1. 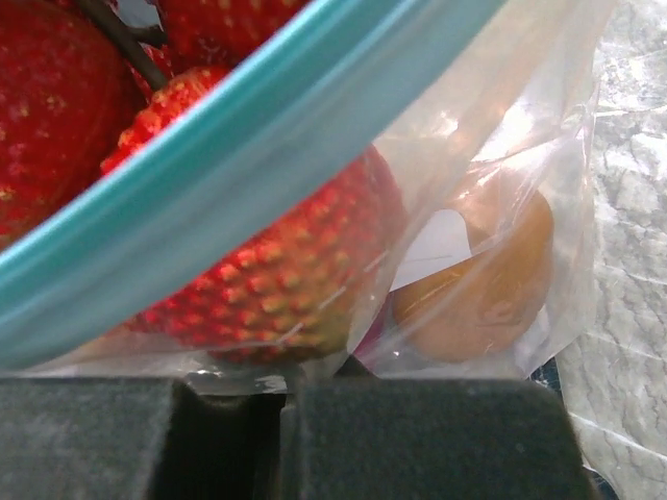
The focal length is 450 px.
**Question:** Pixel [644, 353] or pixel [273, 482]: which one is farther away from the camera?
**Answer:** Pixel [644, 353]

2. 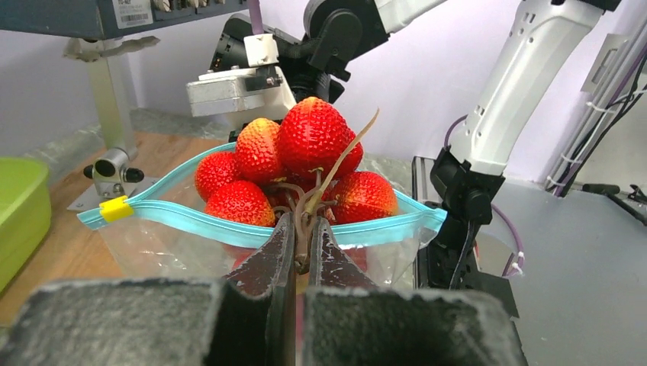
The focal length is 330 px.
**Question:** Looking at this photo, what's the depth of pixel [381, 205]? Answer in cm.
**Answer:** Approx. 17.1 cm

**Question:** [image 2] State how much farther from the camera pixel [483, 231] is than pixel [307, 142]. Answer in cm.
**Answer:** Approx. 40.2 cm

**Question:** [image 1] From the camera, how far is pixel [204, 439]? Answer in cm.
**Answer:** Approx. 4.2 cm

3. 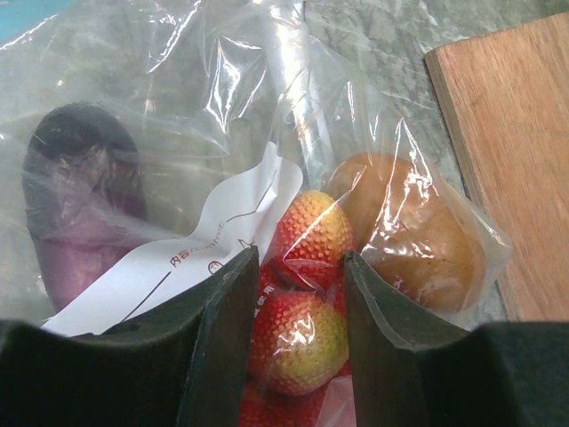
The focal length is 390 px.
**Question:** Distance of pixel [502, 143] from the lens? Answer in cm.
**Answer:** Approx. 23.1 cm

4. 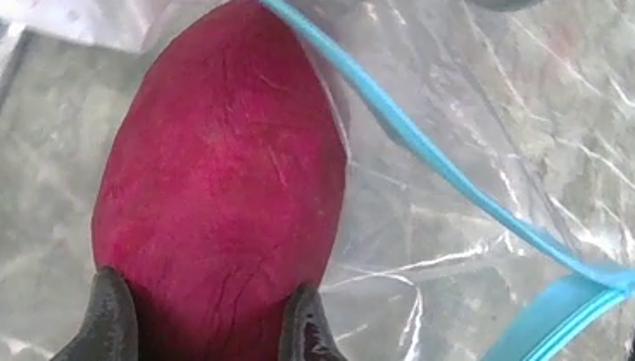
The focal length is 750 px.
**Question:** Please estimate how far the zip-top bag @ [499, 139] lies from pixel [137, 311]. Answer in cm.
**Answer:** Approx. 16.1 cm

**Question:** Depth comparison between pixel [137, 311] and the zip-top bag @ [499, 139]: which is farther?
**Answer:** The zip-top bag @ [499, 139]

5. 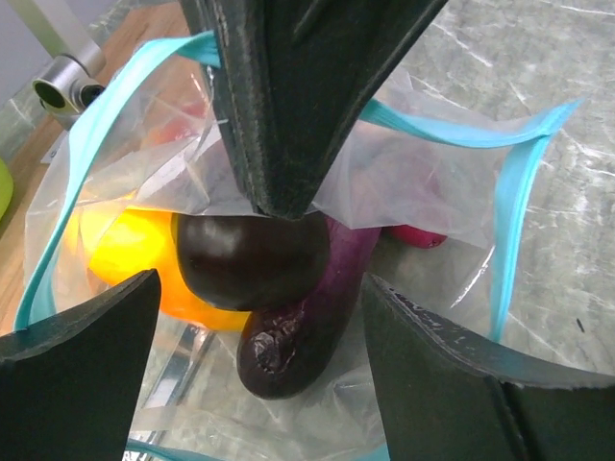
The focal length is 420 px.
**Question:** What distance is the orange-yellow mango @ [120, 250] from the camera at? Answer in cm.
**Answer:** Approx. 18.6 cm

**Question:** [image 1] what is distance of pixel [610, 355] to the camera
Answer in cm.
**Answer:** Approx. 21.8 cm

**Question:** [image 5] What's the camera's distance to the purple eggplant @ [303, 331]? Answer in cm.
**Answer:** Approx. 18.7 cm

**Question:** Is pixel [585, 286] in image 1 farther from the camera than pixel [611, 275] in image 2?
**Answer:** No

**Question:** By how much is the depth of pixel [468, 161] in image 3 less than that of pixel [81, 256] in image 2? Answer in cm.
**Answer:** 16.9 cm

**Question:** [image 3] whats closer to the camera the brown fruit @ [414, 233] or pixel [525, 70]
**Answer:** The brown fruit @ [414, 233]

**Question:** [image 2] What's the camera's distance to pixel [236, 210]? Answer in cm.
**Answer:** Approx. 15.9 cm

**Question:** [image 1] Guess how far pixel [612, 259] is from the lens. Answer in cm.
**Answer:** Approx. 22.6 cm

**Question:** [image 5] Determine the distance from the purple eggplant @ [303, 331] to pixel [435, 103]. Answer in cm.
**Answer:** Approx. 20.7 cm

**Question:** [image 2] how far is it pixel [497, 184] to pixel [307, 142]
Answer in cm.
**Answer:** Approx. 34.7 cm

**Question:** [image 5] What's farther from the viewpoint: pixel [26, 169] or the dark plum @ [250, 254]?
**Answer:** Pixel [26, 169]

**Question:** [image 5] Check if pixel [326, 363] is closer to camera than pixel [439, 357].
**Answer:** No

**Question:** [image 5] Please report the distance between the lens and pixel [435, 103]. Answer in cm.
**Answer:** Approx. 30.9 cm

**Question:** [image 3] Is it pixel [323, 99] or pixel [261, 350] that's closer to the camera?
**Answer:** Pixel [261, 350]

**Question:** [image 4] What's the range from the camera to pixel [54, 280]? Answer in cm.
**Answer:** Approx. 20.3 cm

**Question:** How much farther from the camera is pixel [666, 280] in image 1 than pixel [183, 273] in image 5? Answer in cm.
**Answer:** 5.1 cm

